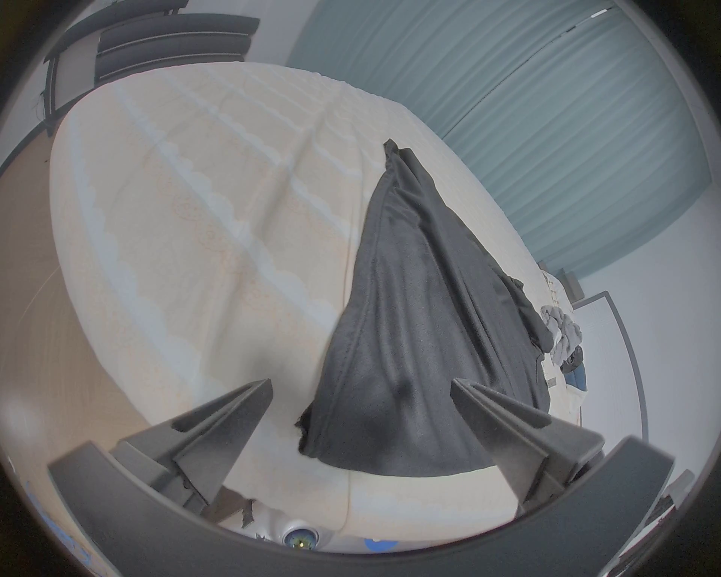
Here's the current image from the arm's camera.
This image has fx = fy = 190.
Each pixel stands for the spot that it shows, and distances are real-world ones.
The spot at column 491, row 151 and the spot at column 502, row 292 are 54.9 inches apart.
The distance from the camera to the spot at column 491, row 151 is 40.7 inches.
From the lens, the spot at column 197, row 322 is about 3.2 inches away.
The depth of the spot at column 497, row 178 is 44.6 inches.
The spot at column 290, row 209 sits 5.5 inches from the camera.
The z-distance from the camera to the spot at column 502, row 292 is 11.8 inches.
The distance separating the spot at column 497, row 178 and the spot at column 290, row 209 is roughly 64.3 inches.
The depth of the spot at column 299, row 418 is 3.5 inches.
